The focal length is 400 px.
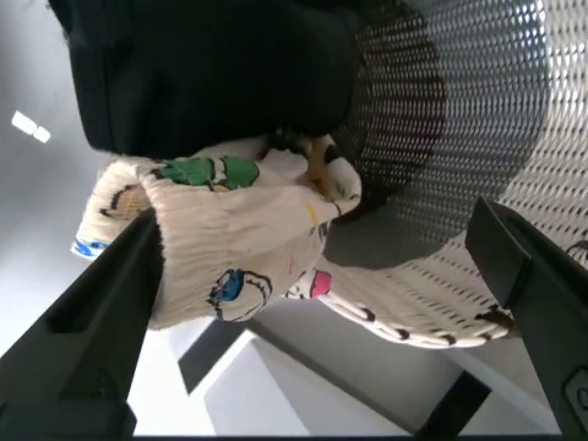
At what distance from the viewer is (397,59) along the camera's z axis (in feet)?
1.993

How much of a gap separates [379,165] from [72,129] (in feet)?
1.512

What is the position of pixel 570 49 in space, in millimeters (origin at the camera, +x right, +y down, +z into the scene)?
(310, -192, 437)

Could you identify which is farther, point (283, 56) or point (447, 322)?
point (447, 322)

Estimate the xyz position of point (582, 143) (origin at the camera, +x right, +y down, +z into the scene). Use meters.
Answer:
(0.344, -0.091, 0.466)

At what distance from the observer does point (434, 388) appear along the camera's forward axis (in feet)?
3.643

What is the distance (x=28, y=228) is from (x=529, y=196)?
2.137 ft

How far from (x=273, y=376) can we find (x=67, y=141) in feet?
1.427

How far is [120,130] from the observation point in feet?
0.549

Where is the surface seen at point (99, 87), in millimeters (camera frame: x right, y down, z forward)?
(-78, -54, 158)

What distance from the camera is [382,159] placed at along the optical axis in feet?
2.175

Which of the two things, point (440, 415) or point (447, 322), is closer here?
point (447, 322)

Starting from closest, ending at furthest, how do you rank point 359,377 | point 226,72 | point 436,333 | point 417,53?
point 226,72
point 436,333
point 417,53
point 359,377

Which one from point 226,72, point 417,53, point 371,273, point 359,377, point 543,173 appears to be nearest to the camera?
point 226,72

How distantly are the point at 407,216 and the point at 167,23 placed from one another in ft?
1.452

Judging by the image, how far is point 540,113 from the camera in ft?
1.662

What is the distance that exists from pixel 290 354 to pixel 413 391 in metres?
0.464

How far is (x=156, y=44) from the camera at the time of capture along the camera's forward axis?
0.506 ft

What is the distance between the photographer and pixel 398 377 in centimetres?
103.2

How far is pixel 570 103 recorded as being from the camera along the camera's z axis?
477 millimetres

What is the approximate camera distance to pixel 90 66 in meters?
0.154

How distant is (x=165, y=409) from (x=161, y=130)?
0.697 meters

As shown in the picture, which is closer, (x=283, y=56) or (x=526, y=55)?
(x=283, y=56)
